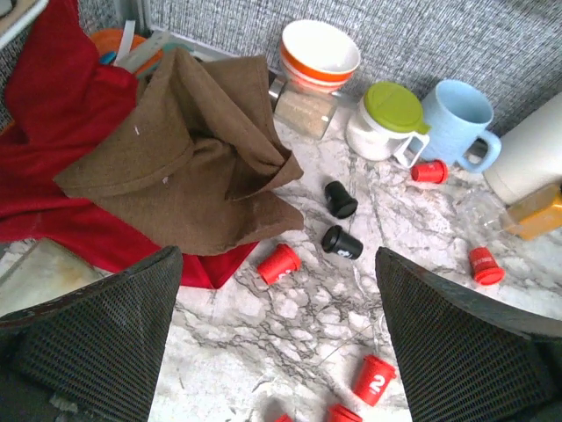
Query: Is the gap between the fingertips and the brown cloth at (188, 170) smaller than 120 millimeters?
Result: no
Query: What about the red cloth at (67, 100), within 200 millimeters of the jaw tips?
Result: no
